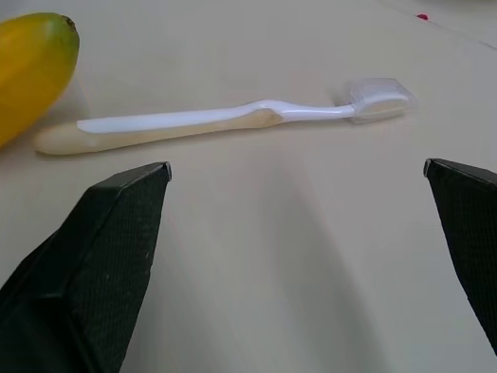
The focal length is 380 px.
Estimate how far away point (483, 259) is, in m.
0.075
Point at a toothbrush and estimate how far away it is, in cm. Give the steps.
Position in the image: (223, 118)
Edges: (35, 148), (411, 94)
Span in the image = √((411 − 35)² + (148 − 94)²) = 380 px
Physical span ≈ 18.3 cm
Distance = focal length × physical span ÷ span in the image = 380 × 18.3 ÷ 380 = 18.3 cm
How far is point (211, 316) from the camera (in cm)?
13.4
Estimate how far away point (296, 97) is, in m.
0.206
